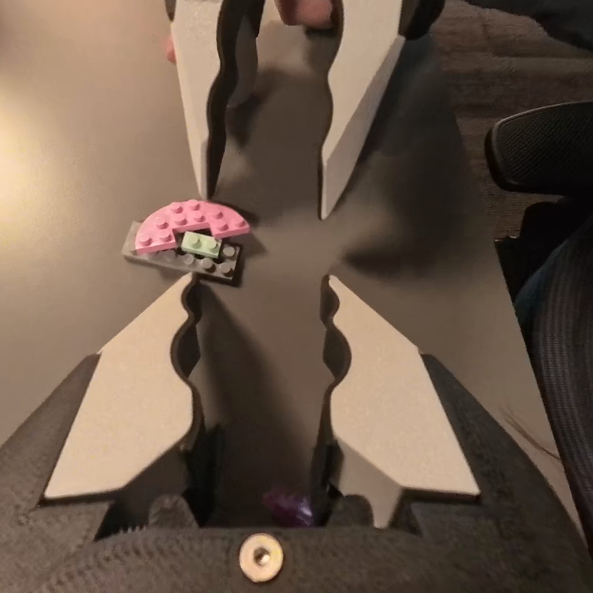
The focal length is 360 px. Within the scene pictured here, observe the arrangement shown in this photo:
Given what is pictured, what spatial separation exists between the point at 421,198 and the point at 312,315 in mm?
87

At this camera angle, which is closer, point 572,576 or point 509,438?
point 572,576

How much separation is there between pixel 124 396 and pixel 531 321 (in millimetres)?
254

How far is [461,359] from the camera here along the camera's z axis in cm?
16.4

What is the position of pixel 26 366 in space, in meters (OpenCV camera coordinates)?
(-0.104, 0.027, 0.126)

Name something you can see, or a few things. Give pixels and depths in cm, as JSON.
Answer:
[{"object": "small pale green brick", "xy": [201, 245], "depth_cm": 15.1}]

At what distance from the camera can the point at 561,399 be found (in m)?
0.192

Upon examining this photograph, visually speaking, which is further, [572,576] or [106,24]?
[106,24]

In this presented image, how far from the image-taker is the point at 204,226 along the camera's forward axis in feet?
0.505

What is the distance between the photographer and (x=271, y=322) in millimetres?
152

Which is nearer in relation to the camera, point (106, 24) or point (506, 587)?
point (506, 587)

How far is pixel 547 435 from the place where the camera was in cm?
15.9

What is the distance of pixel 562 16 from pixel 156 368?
31.2 cm

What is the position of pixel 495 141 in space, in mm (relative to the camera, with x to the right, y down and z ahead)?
(167, -131, 330)

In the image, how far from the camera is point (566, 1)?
9.05 inches

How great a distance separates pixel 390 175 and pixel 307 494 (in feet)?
0.509

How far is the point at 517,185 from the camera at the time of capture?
32.4cm

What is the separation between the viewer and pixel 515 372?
167mm
